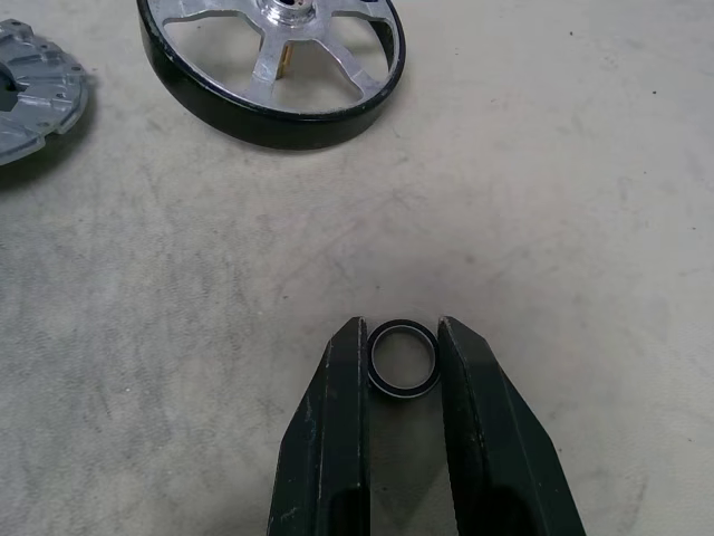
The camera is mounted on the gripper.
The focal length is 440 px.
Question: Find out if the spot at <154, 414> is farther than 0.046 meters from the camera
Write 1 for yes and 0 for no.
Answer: 1

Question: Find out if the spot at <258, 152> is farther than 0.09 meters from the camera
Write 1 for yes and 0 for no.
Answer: 1

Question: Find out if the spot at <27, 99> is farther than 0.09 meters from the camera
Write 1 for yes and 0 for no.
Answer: 1

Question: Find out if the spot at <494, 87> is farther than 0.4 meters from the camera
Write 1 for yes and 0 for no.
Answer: 0

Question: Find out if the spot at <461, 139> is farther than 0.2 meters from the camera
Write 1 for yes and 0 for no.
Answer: 0

